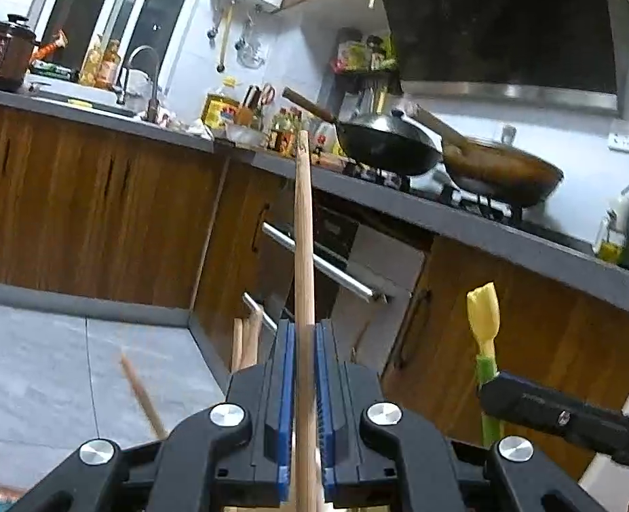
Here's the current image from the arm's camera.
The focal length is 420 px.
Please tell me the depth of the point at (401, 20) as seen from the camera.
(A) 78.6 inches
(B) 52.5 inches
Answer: B
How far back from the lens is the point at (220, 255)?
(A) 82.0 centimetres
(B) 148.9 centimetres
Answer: B
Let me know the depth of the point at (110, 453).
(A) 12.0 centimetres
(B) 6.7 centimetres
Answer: B
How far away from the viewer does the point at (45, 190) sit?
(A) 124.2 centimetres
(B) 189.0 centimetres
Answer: A
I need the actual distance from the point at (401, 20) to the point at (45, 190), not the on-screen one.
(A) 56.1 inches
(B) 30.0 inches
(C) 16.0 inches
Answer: A
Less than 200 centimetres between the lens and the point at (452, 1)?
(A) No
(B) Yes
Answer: B
